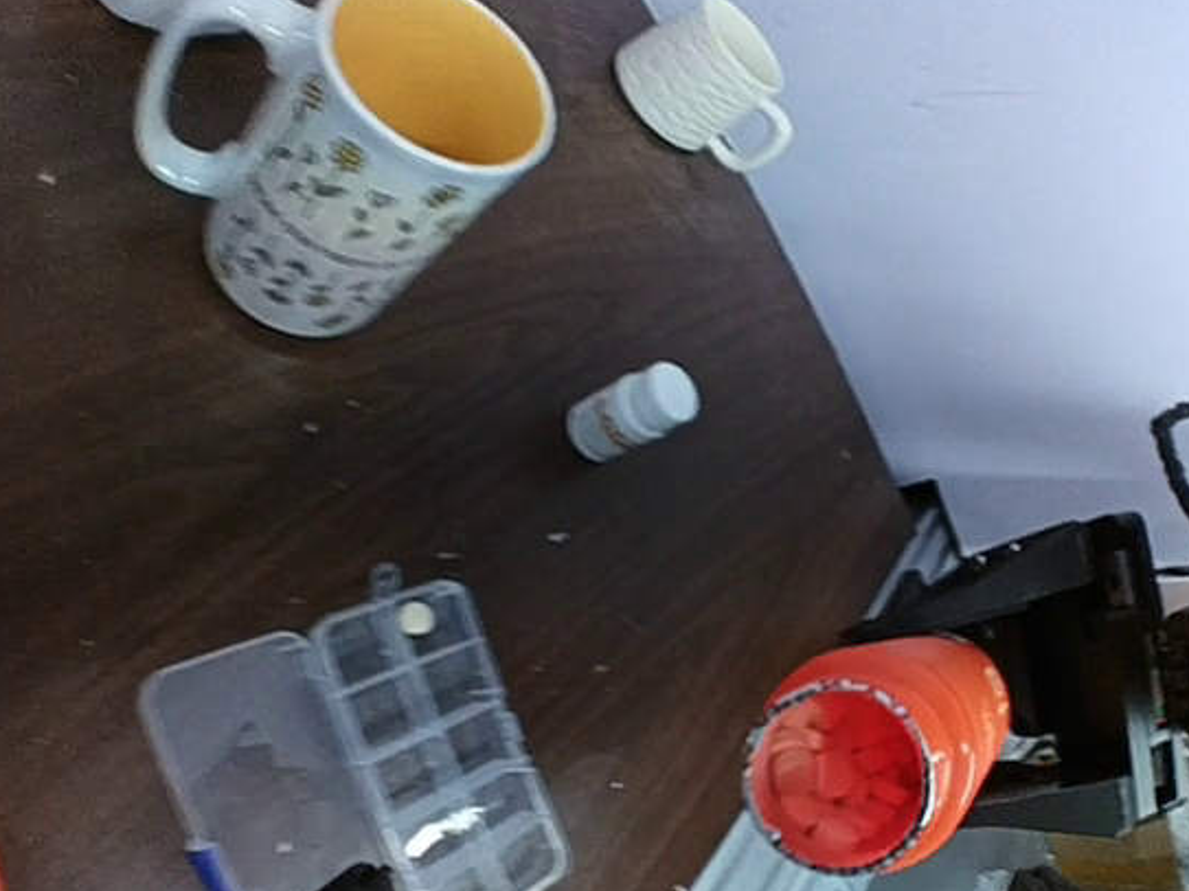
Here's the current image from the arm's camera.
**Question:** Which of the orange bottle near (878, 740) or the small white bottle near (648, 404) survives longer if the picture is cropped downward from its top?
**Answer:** the orange bottle

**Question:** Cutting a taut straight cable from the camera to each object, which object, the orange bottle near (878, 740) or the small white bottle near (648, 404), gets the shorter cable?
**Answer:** the orange bottle

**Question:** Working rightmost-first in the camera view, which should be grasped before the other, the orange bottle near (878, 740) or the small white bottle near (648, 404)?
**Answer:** the orange bottle

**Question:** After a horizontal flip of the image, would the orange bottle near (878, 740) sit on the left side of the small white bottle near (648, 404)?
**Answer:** yes

